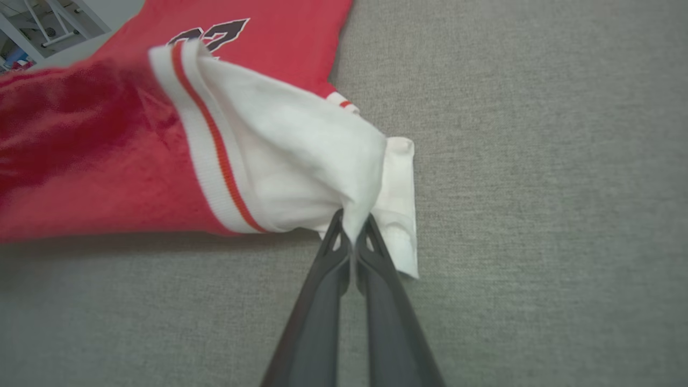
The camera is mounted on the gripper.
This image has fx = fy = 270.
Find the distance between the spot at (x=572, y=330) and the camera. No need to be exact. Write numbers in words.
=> Nine centimetres.
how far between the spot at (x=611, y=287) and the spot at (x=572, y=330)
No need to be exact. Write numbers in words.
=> Two centimetres.
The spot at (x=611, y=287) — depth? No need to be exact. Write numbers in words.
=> Nine centimetres.
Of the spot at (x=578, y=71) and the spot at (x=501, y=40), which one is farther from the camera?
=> The spot at (x=501, y=40).
